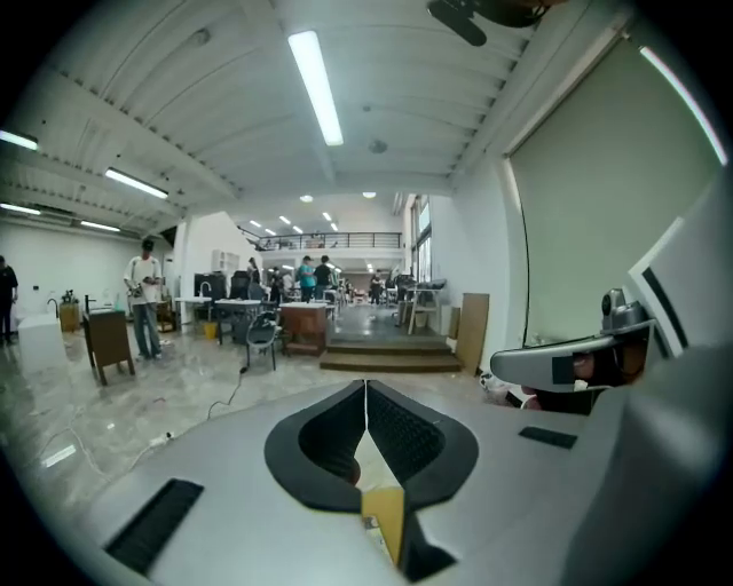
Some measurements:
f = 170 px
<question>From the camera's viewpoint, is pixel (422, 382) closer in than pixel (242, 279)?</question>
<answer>Yep.</answer>
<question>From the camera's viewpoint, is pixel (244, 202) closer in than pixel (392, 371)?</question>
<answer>Nope.</answer>
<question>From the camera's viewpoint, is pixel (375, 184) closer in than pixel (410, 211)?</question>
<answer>Yep.</answer>
